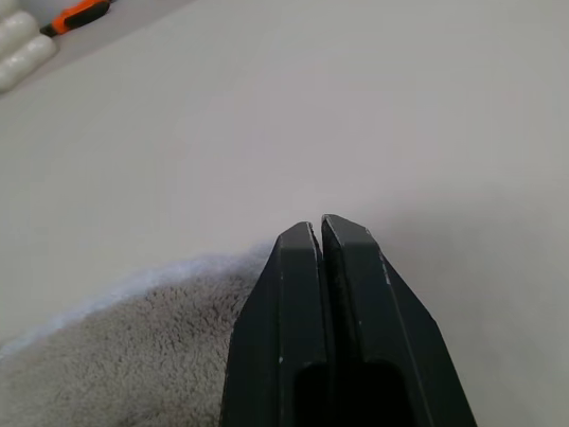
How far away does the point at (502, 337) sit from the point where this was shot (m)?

0.088

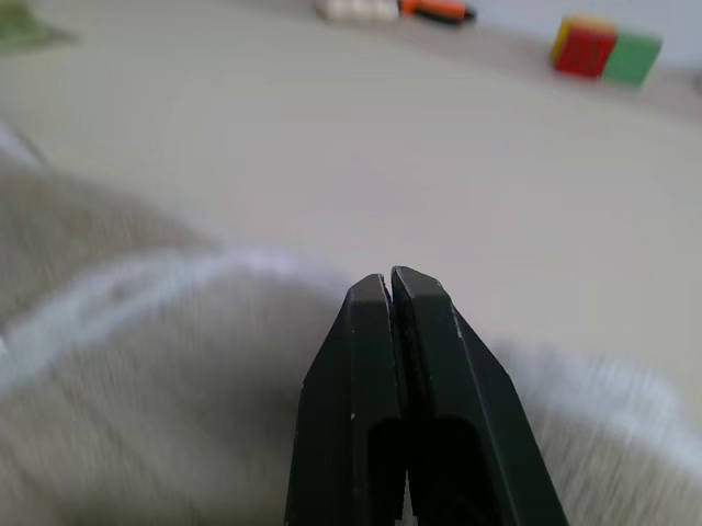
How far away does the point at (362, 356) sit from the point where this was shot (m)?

0.066

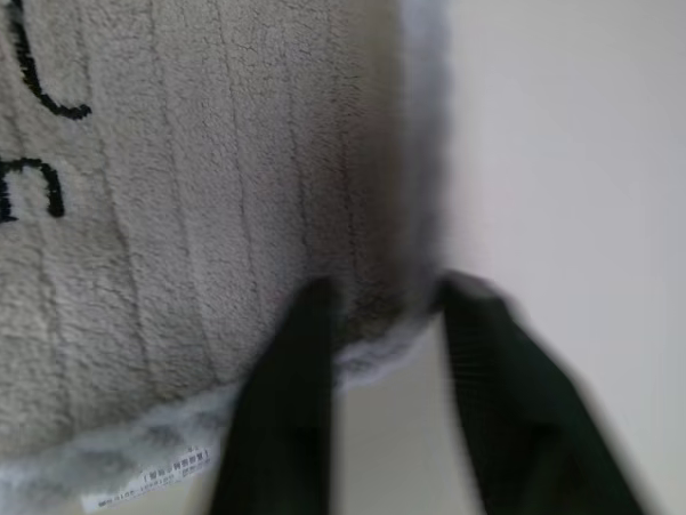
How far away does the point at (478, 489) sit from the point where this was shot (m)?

0.076

